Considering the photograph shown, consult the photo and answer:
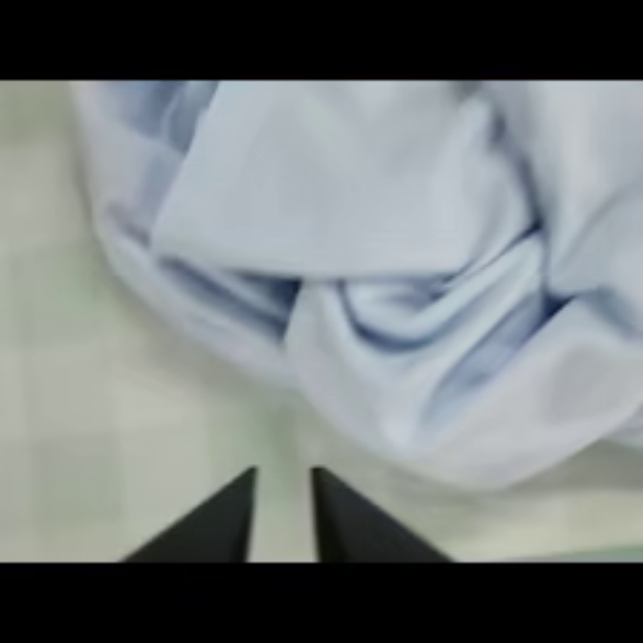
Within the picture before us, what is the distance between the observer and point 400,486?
31.0cm

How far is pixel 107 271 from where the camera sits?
0.978 feet

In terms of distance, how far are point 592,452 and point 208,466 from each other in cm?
18.0

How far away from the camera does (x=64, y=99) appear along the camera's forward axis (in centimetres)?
28.7

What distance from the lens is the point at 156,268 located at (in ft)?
0.95

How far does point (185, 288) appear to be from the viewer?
291mm

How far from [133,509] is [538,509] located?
0.19 m

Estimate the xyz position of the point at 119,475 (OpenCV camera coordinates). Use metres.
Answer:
(-0.075, 0.055, 0.309)

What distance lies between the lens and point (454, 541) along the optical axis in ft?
1.02

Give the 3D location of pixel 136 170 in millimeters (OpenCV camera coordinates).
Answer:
(-62, -81, 286)

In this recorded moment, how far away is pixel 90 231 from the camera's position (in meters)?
0.29

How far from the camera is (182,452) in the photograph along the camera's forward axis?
308 mm

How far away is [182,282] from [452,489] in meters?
0.16

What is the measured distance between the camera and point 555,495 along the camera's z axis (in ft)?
1.02

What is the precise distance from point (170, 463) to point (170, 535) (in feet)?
0.55

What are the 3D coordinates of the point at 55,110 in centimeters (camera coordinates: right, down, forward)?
(-9.7, -10.8, 28.8)

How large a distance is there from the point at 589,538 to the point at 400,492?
0.303ft

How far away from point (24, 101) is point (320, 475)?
0.703ft
